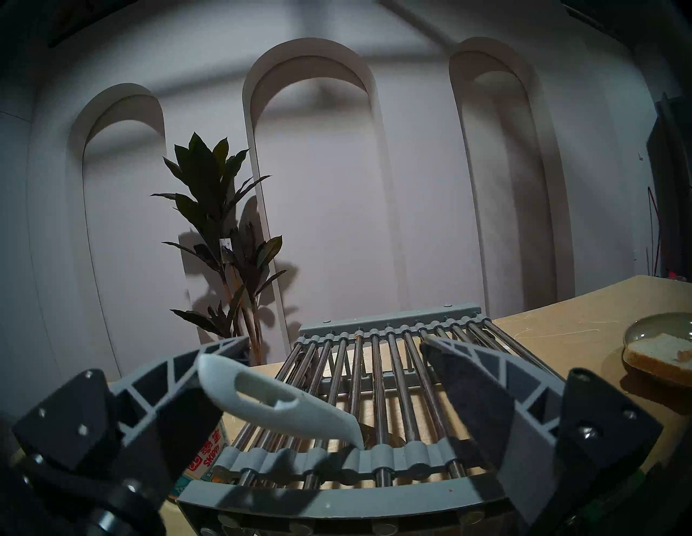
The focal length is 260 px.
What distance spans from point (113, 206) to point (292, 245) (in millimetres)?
1273

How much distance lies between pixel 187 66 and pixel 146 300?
1.523m

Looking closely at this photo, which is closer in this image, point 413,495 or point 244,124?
point 413,495

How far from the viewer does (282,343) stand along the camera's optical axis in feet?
5.102

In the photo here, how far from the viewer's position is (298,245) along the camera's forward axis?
170.8 centimetres

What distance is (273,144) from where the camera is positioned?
5.397 feet

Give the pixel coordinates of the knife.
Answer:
(277,402)

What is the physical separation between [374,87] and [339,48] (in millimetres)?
342

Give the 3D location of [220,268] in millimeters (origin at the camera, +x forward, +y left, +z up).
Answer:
(1367, 635, -11)

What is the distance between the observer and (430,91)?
151.1 cm

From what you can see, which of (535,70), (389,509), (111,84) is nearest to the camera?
(389,509)

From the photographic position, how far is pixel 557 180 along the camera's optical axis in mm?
1679

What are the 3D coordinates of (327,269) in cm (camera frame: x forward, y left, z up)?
(173.3, 8.1, -2.2)

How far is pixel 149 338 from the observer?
1.663 m

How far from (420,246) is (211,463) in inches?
60.75

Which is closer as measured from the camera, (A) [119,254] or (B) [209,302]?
(B) [209,302]

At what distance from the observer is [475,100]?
1.735m

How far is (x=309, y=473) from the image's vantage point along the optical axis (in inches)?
4.59
